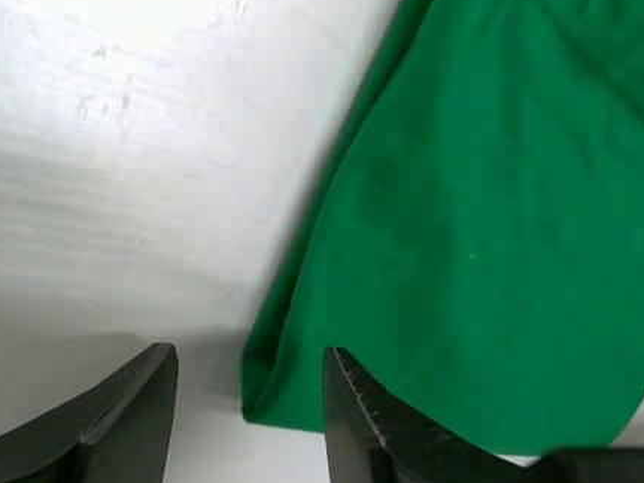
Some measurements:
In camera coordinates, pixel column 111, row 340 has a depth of 5.9 in.
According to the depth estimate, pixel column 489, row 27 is 7.1 in from the camera.
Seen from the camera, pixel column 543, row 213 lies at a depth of 8.6 in.
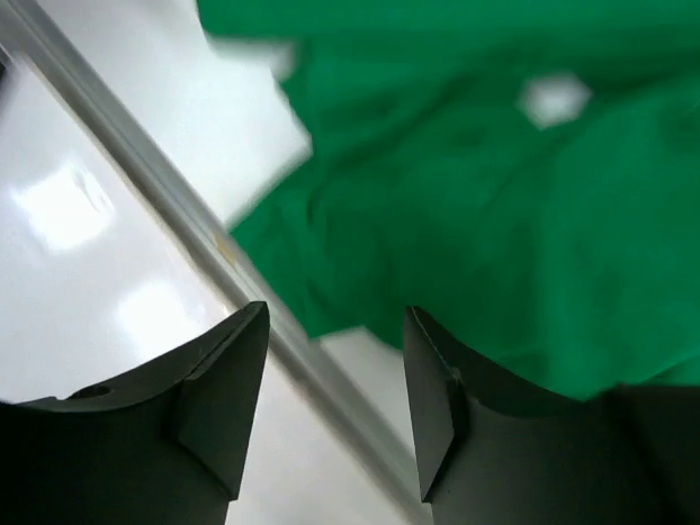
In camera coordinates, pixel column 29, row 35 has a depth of 10.8 in.
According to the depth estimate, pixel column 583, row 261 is 7.4 in from the camera.
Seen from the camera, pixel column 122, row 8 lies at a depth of 9.6 in.
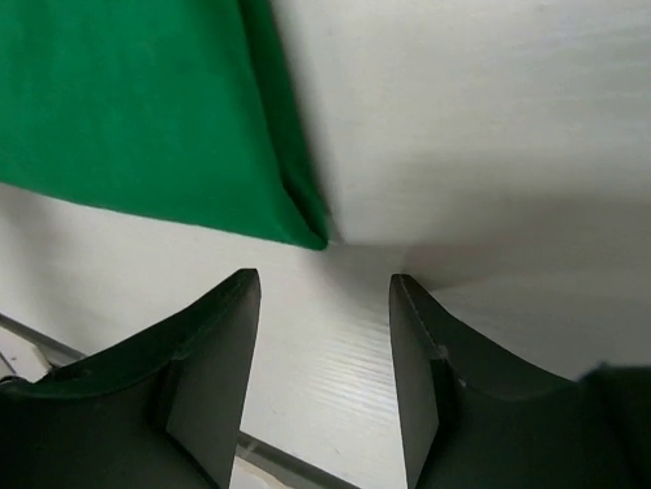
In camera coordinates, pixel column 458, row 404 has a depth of 2.7 in.
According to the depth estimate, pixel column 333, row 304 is 6.8 in from the camera.
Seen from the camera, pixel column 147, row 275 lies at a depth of 10.3 in.
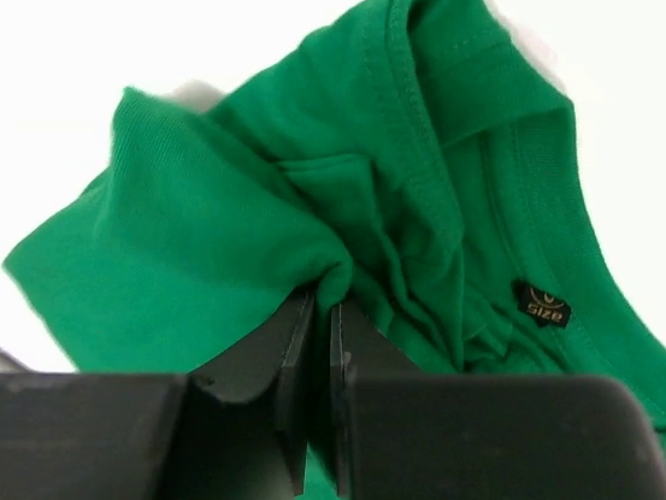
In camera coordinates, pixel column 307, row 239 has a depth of 5.3 in.
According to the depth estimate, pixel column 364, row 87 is 5.0 in from the camera.
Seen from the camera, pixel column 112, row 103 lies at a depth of 6.8 in.
